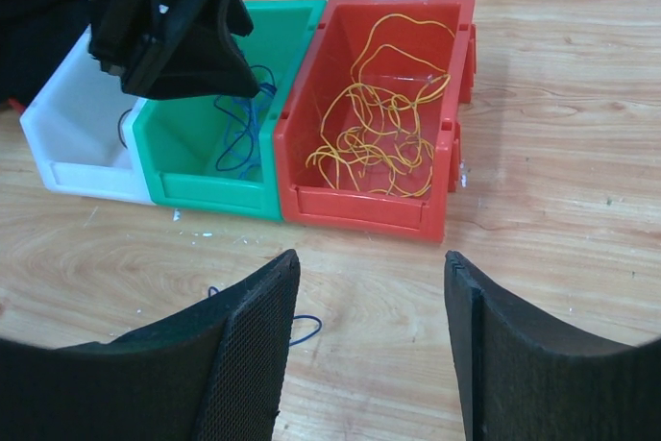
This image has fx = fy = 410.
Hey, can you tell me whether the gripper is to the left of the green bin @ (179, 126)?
no
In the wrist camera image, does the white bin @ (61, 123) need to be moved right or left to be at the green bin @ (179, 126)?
right
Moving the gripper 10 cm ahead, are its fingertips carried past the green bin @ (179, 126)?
no
